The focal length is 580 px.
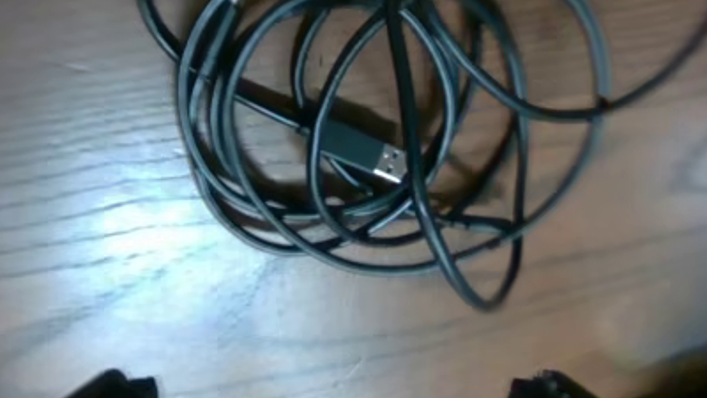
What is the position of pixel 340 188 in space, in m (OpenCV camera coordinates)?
(-0.005, -0.004, 0.227)

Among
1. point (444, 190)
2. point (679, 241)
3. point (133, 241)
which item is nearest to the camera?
point (133, 241)

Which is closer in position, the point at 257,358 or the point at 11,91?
the point at 11,91

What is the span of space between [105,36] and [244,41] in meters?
0.044

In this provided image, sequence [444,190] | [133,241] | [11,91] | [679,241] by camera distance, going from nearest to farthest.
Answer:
[11,91], [133,241], [444,190], [679,241]

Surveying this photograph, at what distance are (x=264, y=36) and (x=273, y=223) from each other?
6.6 centimetres

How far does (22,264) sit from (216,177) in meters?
0.075

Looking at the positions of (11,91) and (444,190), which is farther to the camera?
(444,190)

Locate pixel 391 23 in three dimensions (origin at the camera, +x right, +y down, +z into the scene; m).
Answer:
(0.012, -0.057, 0.187)

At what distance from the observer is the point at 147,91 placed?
0.617ft

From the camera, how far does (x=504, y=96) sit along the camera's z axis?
20.5 centimetres

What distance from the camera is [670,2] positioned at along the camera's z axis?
24.7 centimetres

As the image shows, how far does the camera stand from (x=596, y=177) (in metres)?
0.276

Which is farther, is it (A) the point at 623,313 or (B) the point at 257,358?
(A) the point at 623,313

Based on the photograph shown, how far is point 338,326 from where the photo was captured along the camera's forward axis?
0.855 ft

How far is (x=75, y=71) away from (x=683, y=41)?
0.819ft

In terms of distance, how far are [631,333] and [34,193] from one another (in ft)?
1.050

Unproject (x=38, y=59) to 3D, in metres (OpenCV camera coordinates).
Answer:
(-0.097, -0.043, 0.173)

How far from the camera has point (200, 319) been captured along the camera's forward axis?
23.3cm

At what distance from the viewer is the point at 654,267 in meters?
0.320

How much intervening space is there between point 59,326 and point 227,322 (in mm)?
64

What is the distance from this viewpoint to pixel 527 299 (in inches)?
11.67

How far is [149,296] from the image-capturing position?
221 mm
